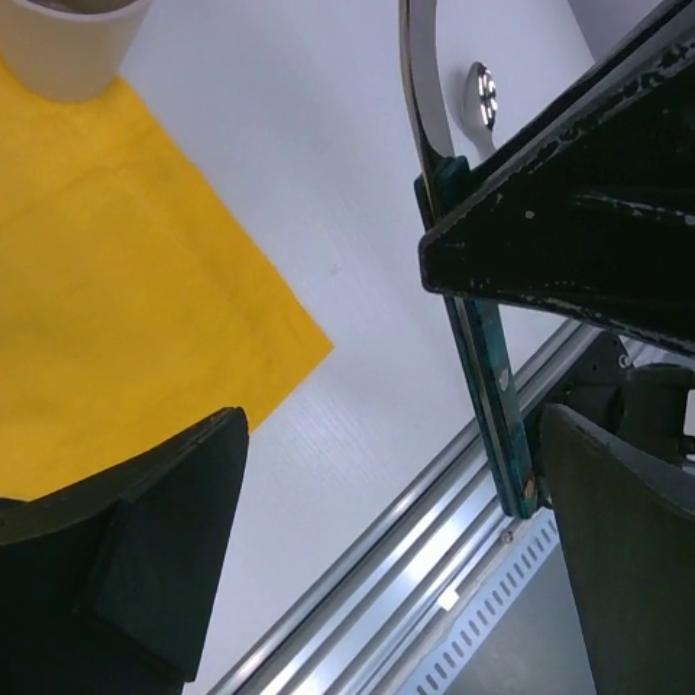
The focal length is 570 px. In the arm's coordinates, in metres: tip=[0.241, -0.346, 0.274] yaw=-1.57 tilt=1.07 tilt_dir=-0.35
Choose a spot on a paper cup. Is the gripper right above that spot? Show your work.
Paper cup: at (62, 41)
Where the gripper would land: (191, 410)
Offset right in the image ≈ -0.082 m
Offset up in the image ≈ 0.166 m
Image right, in the arm's axes = (cos(yaw), sin(yaw)) = (cos(-1.57), sin(-1.57)) = (0.001, -1.000)
Image up, in the arm's axes = (-sin(yaw), cos(yaw)) = (1.000, 0.001)
Move = offset right × image right + offset up × image up = -0.082 × (0.001, -1.000) + 0.166 × (1.000, 0.001) = (0.166, 0.082) m
New position = tip + move = (0.241, -0.346) + (0.166, 0.082) = (0.407, -0.264) m
Distance to move = √(0.166² + 0.082²) = 0.185 m
Lined up (within 0.02 m)? 0.185 ≥ 0.02, so no
